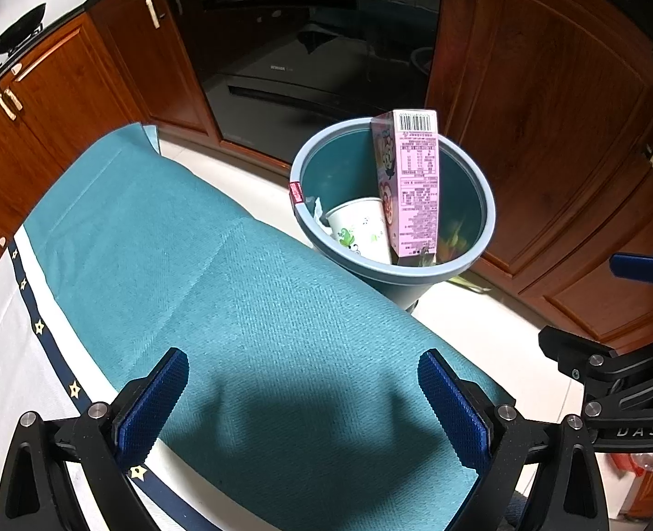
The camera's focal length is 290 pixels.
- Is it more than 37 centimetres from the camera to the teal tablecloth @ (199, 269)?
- nope
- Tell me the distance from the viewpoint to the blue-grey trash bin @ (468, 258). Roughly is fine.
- The depth is 25 centimetres.
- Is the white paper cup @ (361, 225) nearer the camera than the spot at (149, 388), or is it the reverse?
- The spot at (149, 388) is closer.
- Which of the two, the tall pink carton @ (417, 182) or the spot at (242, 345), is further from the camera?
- That would be the tall pink carton @ (417, 182).
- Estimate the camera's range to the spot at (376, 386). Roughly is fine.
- Its depth is about 16 centimetres.
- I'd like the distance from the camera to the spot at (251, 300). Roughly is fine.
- 18 centimetres, roughly.
